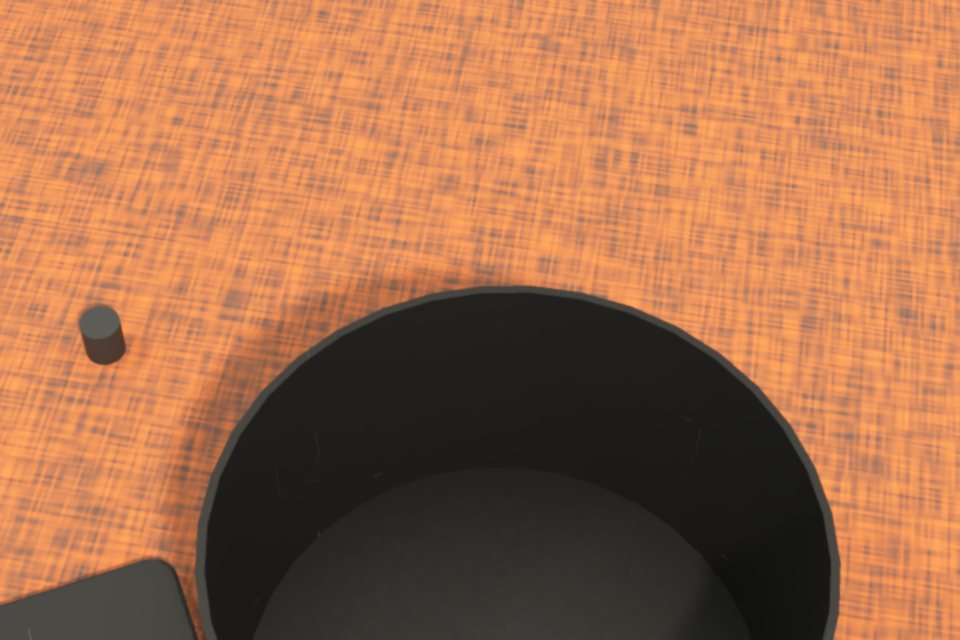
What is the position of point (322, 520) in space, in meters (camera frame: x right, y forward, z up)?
(-0.059, 0.683, -0.075)

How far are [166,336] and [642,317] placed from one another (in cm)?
22.5

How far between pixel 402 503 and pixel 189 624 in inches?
3.68

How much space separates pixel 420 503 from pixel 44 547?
143mm

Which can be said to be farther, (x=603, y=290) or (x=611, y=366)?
(x=603, y=290)

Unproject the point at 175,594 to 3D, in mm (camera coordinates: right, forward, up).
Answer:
(-112, 668, -101)

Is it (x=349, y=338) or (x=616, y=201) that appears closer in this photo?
(x=349, y=338)

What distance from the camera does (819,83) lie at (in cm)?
83.7

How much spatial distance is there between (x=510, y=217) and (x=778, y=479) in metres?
0.223

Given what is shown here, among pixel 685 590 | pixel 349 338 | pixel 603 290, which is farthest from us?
pixel 603 290

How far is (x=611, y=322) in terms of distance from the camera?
0.623m

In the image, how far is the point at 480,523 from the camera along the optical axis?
69.3 centimetres

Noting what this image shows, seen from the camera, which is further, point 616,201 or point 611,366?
point 616,201

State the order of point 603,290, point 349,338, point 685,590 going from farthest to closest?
point 603,290
point 685,590
point 349,338

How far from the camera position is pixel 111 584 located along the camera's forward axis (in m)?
0.669

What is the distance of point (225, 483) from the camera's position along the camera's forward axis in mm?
582

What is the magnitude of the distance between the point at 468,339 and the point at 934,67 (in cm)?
32.4

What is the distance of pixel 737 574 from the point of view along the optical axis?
0.666 meters

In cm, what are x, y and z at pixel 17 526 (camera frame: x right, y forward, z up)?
(-17.6, 69.1, -7.9)

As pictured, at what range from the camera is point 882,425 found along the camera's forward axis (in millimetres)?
729

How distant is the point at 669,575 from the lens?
26.87 inches

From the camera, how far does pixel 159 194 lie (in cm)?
78.8

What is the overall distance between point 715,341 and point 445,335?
160 millimetres
